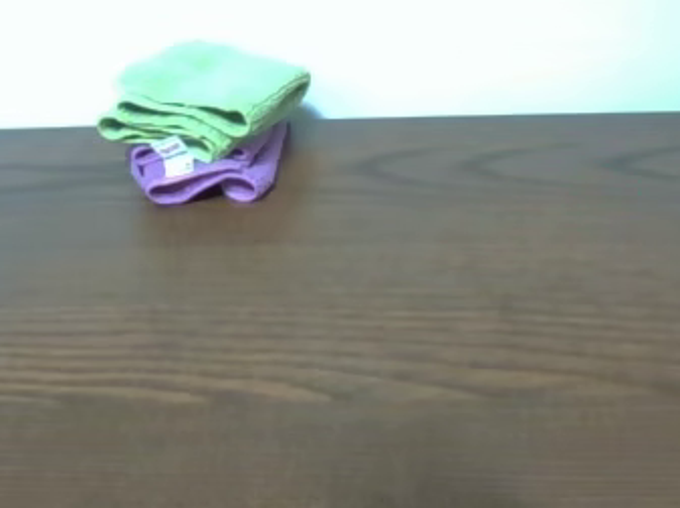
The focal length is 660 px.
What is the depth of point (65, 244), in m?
0.444
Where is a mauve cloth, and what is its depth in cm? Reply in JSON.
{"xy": [243, 172], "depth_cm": 46.3}
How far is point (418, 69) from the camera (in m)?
0.575
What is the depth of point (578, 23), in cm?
55.0
